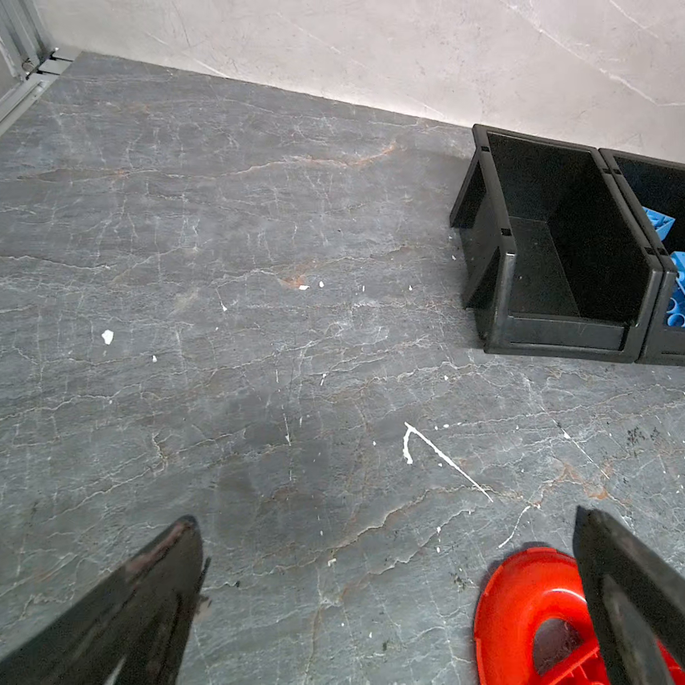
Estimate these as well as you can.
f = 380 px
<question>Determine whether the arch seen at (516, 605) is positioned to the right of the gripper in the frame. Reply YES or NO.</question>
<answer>YES.</answer>
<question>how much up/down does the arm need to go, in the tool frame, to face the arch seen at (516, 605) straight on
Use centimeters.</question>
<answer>12.6 centimeters down.</answer>
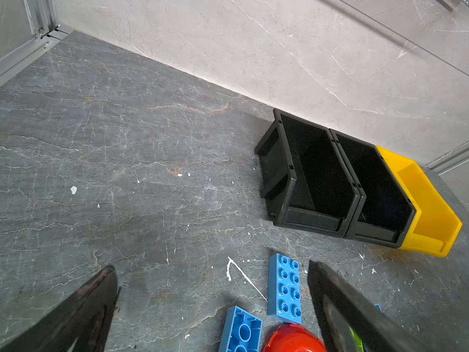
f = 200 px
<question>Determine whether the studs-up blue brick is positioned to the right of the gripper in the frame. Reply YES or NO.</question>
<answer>YES.</answer>
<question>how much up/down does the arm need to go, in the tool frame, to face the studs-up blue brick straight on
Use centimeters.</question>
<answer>13.9 centimeters down.</answer>
